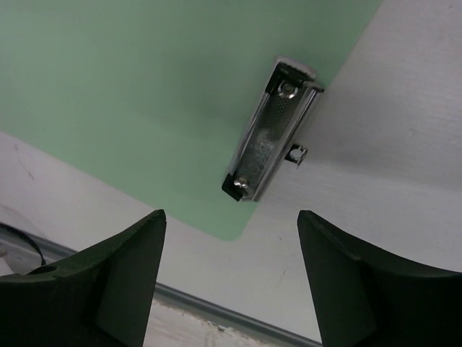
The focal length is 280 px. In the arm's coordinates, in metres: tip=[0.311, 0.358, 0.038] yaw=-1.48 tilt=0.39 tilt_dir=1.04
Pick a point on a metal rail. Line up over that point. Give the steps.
Metal rail: at (216, 307)
Where the gripper would land: (255, 169)
Offset right in the image ≈ -0.040 m
Offset up in the image ≈ -0.203 m
Image right, in the arm's axes = (cos(yaw), sin(yaw)) = (cos(-1.48), sin(-1.48)) = (0.091, -0.996)
Image up, in the arm's axes = (-sin(yaw), cos(yaw)) = (0.996, 0.091)
Move = offset right × image right + offset up × image up = -0.040 × (0.091, -0.996) + (-0.203) × (0.996, 0.091) = (-0.206, 0.021) m
New position = tip + move = (0.311, 0.358) + (-0.206, 0.021) = (0.105, 0.379) m
Length of the move = √((-0.206)² + 0.021²) = 0.207 m
Lined up to begin with (within 0.02 m)? 0.207 ≥ 0.02, so no
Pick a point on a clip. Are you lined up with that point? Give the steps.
Clip: at (271, 137)
Where the gripper would land: (255, 169)
Offset right in the image ≈ 0.008 m
Offset up in the image ≈ 0.025 m
Image right, in the arm's axes = (cos(yaw), sin(yaw)) = (cos(-1.48), sin(-1.48)) = (0.091, -0.996)
Image up, in the arm's axes = (-sin(yaw), cos(yaw)) = (0.996, 0.091)
Move = offset right × image right + offset up × image up = 0.008 × (0.091, -0.996) + 0.025 × (0.996, 0.091) = (0.026, -0.006) m
New position = tip + move = (0.311, 0.358) + (0.026, -0.006) = (0.337, 0.352) m
Length of the move = √(0.026² + (-0.006)²) = 0.027 m
Lined up (within 0.02 m)? 0.027 ≥ 0.02, so no
